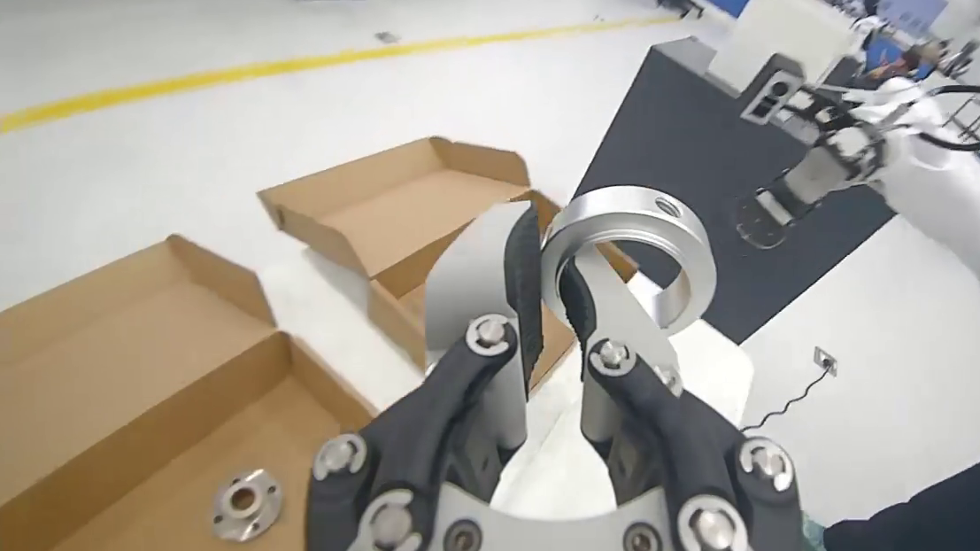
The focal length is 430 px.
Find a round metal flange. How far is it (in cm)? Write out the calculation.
Position in the image: (250, 502)
Edge pixels: (223, 486), (267, 529)
Span in pixels = √((267 − 223)² + (529 − 486)²) = 62 px
True span ≈ 5.1 cm
Depth = focal length × true span ÷ span in pixels = 430 × 5.1 ÷ 62 = 35.4 cm
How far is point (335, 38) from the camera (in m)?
2.30
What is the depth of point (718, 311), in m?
1.38
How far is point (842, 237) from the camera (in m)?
1.07
